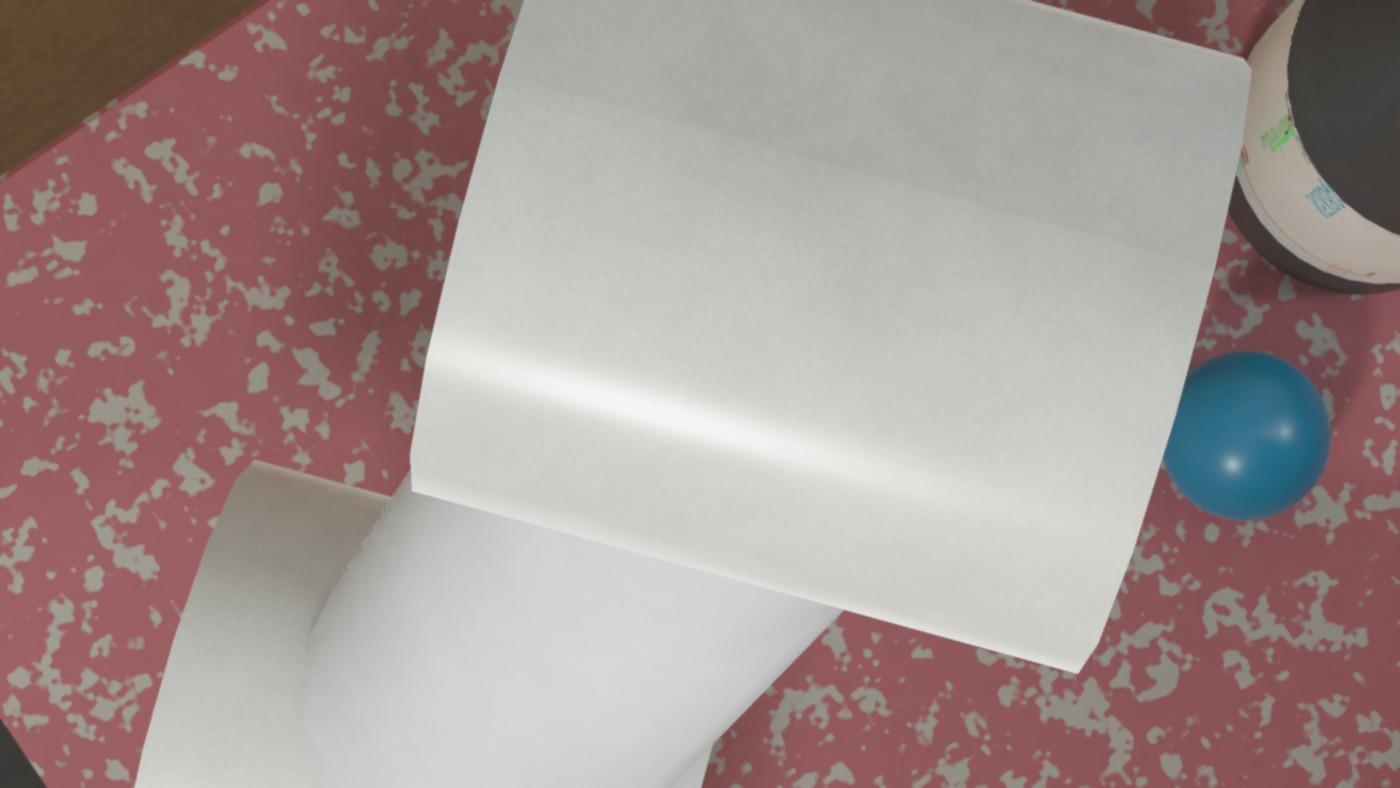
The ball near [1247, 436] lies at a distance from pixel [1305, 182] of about 10.2 centimetres.
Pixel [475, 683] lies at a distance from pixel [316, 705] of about 8.1 centimetres.
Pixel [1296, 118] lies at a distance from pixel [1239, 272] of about 15.7 centimetres.
